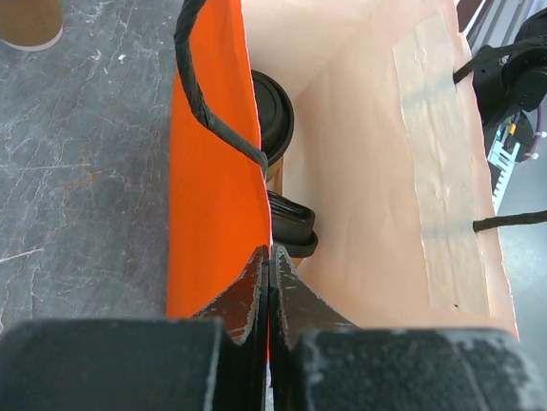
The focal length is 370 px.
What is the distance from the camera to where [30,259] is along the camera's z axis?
13.03 inches

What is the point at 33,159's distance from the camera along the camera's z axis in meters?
0.35

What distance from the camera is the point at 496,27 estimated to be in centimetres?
56.9

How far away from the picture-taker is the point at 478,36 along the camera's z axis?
555mm

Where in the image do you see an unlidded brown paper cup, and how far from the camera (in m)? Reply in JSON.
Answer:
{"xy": [16, 6], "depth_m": 0.299}

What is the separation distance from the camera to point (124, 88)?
0.39 metres

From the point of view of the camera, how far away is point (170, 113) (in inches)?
15.56

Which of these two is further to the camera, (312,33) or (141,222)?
(141,222)

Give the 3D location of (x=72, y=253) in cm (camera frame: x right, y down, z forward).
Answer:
(-18.5, 4.4, 34.1)

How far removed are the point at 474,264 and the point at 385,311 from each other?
2.68 inches

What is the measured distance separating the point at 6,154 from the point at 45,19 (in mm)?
129

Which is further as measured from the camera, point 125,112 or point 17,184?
point 125,112

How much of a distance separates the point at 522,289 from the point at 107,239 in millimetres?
499

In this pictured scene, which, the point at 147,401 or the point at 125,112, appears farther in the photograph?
the point at 125,112

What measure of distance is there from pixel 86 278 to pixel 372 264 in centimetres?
25.6

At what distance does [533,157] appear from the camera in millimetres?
523

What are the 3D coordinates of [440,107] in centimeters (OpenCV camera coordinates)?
(9.3, -5.5, 20.7)

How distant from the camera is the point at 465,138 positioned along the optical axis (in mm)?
195
